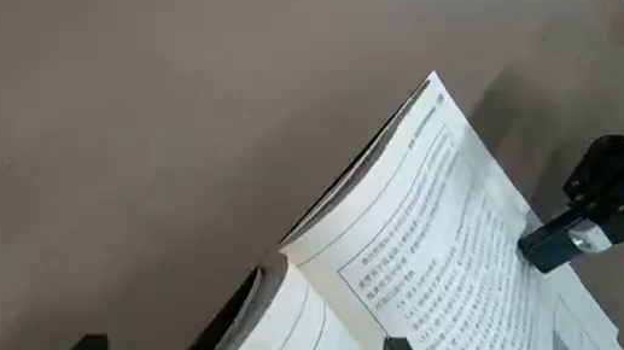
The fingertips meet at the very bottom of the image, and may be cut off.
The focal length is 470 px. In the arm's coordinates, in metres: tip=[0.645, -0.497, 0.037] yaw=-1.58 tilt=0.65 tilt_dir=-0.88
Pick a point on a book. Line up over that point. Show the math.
Book: pixel (404, 251)
Spot straight below the gripper: (248, 344)
Error right in the picture ≈ 0.091 m
Error up in the picture ≈ 0.040 m
Picture right, in the arm's axes = (cos(yaw), sin(yaw)) = (cos(-1.58), sin(-1.58)) = (-0.009, -1.000)
Picture up, in the arm's axes = (-sin(yaw), cos(yaw)) = (1.000, -0.009)
Move = error right × picture right + error up × picture up = 0.091 × (-0.009, -1.000) + 0.040 × (1.000, -0.009) = (0.039, -0.091) m
New position = tip + move = (0.645, -0.497) + (0.039, -0.091) = (0.684, -0.588) m
Length of the move = √(0.039² + (-0.091)²) = 0.099 m
Lined up to begin with (within 0.02 m)? 0.099 ≥ 0.02, so no
